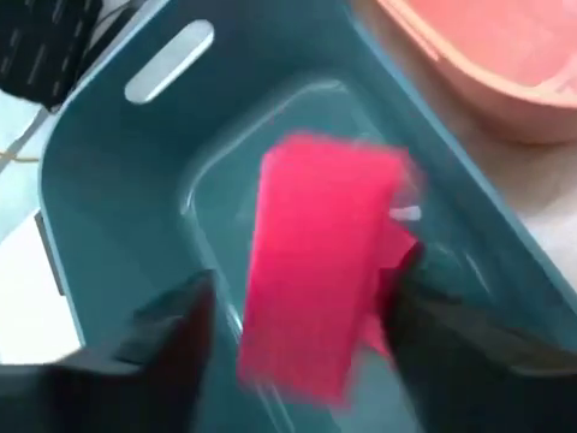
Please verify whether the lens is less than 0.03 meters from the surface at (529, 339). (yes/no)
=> No.
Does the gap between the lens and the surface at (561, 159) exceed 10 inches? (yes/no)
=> No.
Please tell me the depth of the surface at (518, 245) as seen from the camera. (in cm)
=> 11.5 centimeters.
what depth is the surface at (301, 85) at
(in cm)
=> 19.9 centimeters.
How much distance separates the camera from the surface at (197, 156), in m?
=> 0.211 meters.
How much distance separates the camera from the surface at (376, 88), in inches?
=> 6.4 inches.
